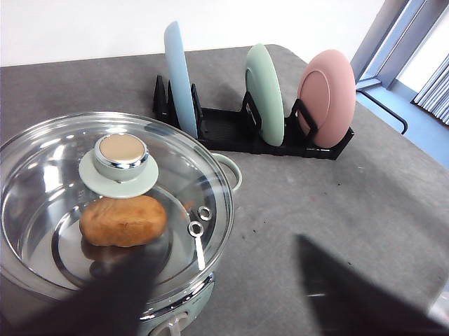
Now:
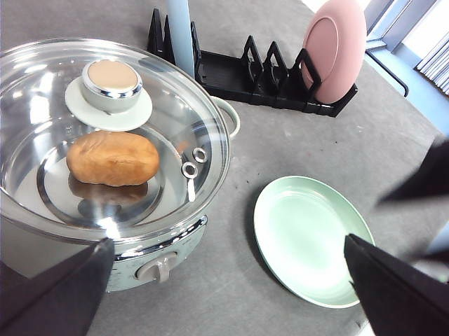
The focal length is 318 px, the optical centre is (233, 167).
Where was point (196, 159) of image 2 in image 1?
[201, 217]
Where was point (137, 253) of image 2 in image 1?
[149, 316]
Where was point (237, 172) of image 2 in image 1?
[243, 222]
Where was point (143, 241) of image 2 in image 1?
[155, 303]
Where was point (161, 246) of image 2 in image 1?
[171, 307]
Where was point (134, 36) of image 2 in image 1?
[140, 99]
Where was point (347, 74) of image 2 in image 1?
[342, 119]
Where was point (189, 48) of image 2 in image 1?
[190, 109]
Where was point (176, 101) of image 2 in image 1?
[181, 160]
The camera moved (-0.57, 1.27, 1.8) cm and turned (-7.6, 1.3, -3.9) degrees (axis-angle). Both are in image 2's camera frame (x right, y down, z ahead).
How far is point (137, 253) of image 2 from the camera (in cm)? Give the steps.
In image 1: (149, 316)
Lens distortion: small
Corrected for the turn = (149, 316) rotated by (7.6, -1.3, 3.9) degrees = (137, 262)
Parallax in y = 262 - 253 = 9 px, too small to triangulate
Estimated depth: about 25.5 cm
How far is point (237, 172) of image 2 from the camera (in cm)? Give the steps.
In image 1: (243, 222)
Lens distortion: small
Corrected for the turn = (243, 222) rotated by (7.6, -1.3, 3.9) degrees = (233, 180)
Parallax in y = 180 - 172 = 8 px, too small to triangulate
Estimated depth: about 51.3 cm
